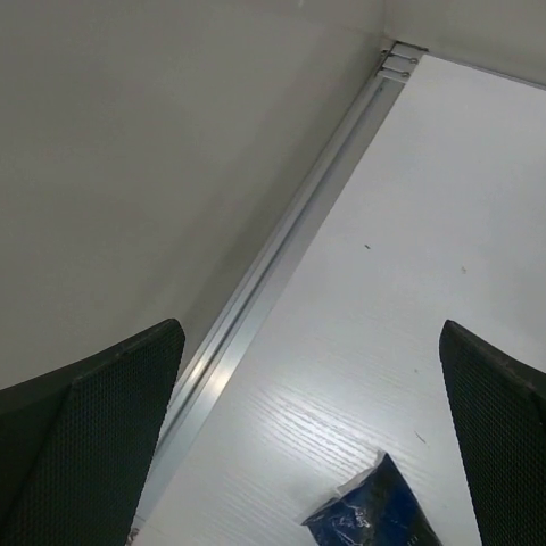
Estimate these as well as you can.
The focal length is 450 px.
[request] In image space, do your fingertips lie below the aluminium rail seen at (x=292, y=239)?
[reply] Yes
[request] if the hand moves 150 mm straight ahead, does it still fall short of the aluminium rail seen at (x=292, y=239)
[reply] Yes
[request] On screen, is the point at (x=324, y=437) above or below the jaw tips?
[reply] Below
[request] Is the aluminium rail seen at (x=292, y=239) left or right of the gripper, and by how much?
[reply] 33 mm to the left
